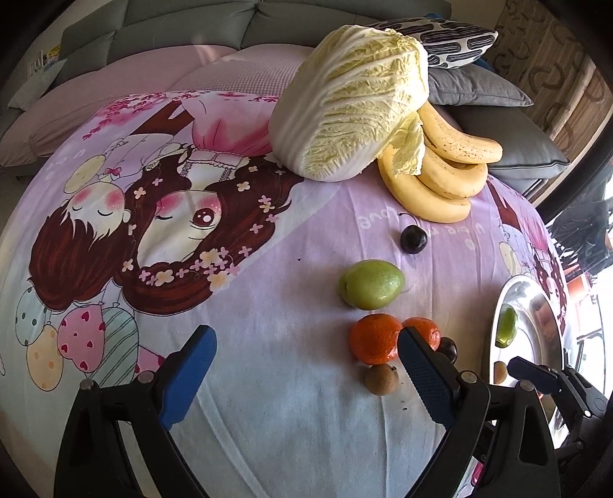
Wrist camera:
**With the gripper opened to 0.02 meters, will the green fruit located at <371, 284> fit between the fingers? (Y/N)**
N

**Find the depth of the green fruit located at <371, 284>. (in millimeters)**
164 millimeters

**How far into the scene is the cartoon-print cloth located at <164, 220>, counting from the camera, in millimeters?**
187 millimeters

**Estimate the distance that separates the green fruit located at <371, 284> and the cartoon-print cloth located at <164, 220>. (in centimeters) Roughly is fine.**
19 centimeters

